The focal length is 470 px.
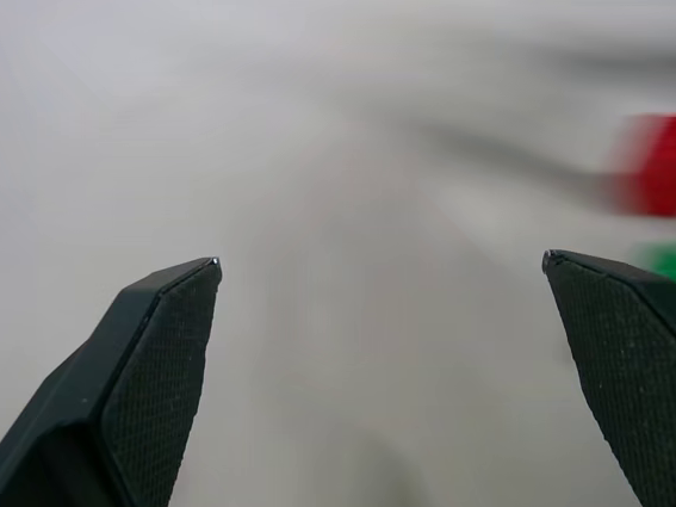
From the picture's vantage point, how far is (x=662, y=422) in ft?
0.215

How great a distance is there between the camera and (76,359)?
0.063m

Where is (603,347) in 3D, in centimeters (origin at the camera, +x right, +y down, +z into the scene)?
(4.5, 1.6, 7.9)

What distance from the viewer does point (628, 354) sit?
72mm

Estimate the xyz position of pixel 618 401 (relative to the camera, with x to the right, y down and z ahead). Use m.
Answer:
(0.045, 0.024, 0.075)

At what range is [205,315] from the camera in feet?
0.304

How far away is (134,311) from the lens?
0.230 ft

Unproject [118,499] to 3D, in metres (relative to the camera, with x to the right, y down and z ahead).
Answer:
(-0.028, 0.032, 0.061)

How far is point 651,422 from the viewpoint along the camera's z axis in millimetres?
68

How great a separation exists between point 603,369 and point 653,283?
0.67 inches

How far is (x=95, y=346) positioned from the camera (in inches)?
2.54

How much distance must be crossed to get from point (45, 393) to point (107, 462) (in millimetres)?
12

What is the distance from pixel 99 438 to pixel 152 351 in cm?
1.4

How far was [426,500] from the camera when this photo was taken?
12.3 centimetres

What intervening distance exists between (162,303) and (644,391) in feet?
0.242

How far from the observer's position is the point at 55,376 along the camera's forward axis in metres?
0.062
